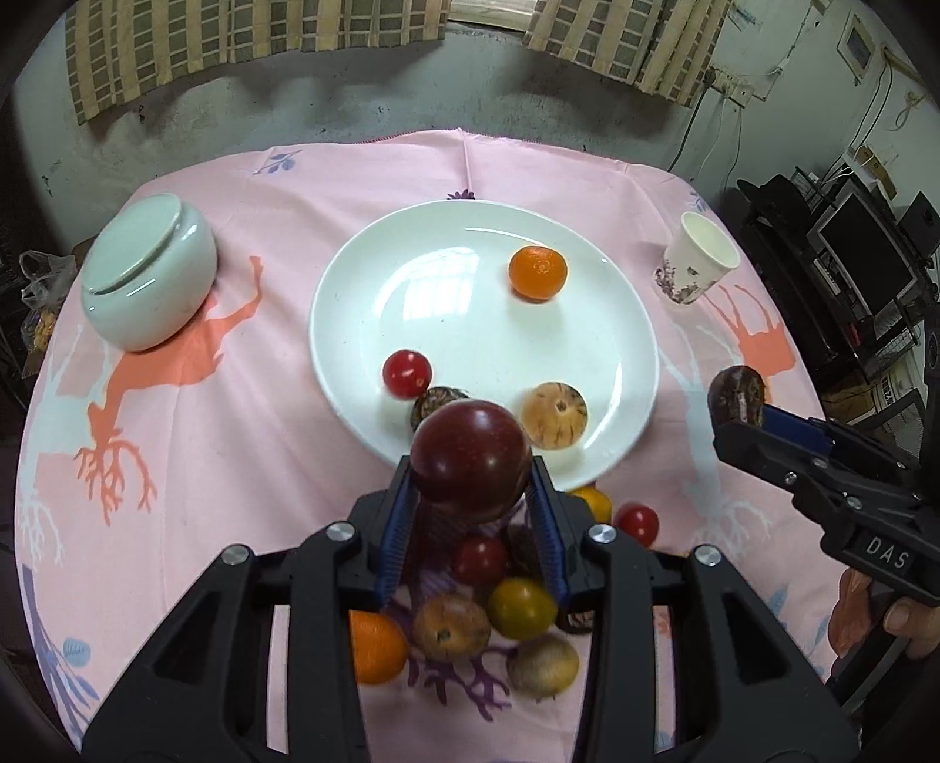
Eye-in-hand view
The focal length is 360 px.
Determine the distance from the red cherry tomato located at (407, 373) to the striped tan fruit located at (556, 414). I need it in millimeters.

I get 91 millimeters.

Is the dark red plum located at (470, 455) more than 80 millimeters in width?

No.

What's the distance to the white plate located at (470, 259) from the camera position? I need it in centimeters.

Looks like 29.9 centimeters.

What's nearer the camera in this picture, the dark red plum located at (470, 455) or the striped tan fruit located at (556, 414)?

Looks like the dark red plum.

